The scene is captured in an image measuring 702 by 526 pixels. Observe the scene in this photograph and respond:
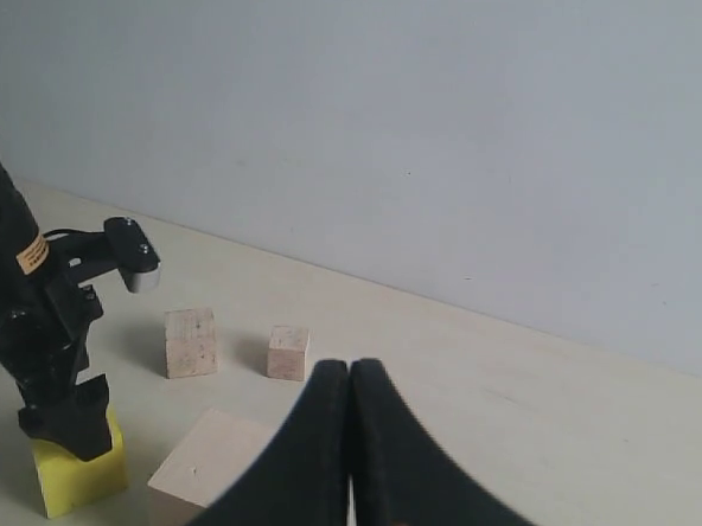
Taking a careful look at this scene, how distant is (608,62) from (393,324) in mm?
371

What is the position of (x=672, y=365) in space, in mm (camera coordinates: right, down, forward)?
(371, 118, 692)

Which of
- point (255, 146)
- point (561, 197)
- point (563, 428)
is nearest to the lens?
point (563, 428)

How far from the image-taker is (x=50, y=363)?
38.7 cm

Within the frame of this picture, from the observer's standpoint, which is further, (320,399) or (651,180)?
(651,180)

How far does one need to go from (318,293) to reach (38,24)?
57.8cm

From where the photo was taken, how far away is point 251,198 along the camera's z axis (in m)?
0.830

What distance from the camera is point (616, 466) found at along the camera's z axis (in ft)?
1.835

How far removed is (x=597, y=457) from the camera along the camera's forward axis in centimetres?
56.6

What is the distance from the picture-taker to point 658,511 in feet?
1.702

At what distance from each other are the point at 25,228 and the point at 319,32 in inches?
17.75

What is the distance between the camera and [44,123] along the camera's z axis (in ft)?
3.067

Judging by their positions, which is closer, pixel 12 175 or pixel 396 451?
pixel 396 451

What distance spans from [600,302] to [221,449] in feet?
1.549

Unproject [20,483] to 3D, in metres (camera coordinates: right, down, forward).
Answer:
(-0.272, 0.182, 0.489)

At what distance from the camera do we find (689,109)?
571 millimetres

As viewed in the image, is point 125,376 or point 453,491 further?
point 125,376

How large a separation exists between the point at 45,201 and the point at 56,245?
25.62 inches

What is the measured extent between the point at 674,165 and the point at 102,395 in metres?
0.571

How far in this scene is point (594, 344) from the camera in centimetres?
71.8

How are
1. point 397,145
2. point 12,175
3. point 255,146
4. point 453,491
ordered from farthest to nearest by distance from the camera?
point 12,175, point 255,146, point 397,145, point 453,491

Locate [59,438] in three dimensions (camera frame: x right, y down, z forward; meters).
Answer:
(-0.210, 0.127, 0.428)

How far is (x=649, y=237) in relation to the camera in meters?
0.639
